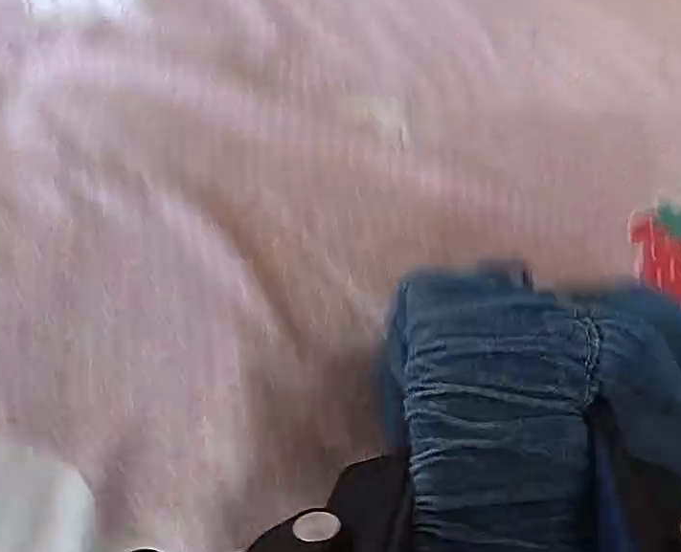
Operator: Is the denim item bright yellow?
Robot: No, it's blue.
Operator: Which sits further from the lens, the spot at pixel <281, 241> or the spot at pixel <484, 197>?
Robot: spot at pixel <484, 197>
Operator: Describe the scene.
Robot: A bunched piece of blue denim lies on wrinkled pink fabric, with black gripper parts near it at the bottom. A red and green print shows at the right edge, and something pale sits in the lower left corner.
Operator: The spot @ <497, 480> and the spot at pixel <281, 241>: distance, in metres?
Robot: 0.10
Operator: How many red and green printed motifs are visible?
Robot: Just one.
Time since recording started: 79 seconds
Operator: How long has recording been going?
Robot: 79 seconds
Operator: From the camera's viewpoint, is the spot at pixel <538, 11> closer in than the spot @ <497, 480>? Reply YES or NO.
Robot: NO.
